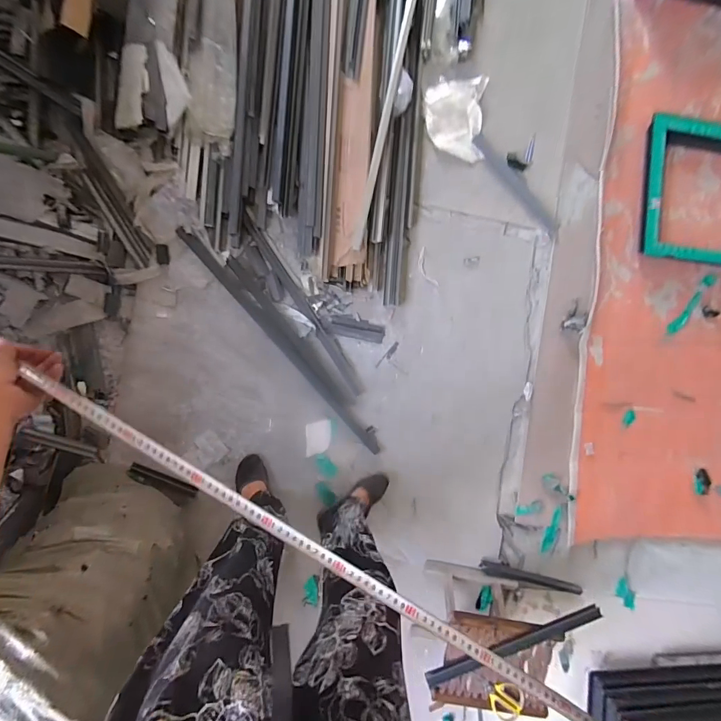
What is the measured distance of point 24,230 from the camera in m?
1.046

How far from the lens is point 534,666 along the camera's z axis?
1.067m

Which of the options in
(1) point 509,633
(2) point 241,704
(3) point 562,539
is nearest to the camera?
(2) point 241,704

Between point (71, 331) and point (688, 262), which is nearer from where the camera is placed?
point (71, 331)

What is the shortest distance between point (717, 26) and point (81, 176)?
2.218 metres

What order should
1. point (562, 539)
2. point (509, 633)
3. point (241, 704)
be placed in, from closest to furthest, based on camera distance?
point (241, 704) → point (509, 633) → point (562, 539)

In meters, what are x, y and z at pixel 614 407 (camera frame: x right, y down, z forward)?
(0.898, 0.166, 1.410)

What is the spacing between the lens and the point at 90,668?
599 millimetres

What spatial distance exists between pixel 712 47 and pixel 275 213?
1751 mm

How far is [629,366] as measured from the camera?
4.762 feet

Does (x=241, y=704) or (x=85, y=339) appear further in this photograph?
(x=85, y=339)

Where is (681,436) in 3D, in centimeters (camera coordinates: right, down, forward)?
(113.9, 27.0, 141.9)

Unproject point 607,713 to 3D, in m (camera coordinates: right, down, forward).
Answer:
(0.777, 1.112, 1.239)

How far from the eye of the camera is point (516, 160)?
53.68 inches

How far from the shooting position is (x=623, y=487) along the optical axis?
1.417 metres

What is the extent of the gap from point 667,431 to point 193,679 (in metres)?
1.617

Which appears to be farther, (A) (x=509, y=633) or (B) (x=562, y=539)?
(B) (x=562, y=539)

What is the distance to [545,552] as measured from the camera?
1.388 m

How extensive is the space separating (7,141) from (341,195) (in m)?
0.880

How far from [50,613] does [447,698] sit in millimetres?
959

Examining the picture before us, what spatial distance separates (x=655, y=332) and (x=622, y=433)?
15.27 inches

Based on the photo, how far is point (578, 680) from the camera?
1.338m

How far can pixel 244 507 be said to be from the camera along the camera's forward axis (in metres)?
0.466
